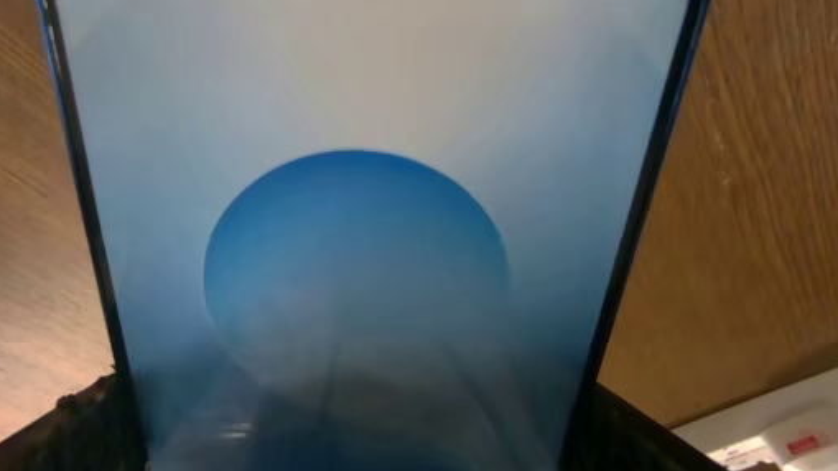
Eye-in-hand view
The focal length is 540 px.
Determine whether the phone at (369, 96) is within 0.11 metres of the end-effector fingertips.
Yes.
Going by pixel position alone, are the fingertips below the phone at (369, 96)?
Yes.
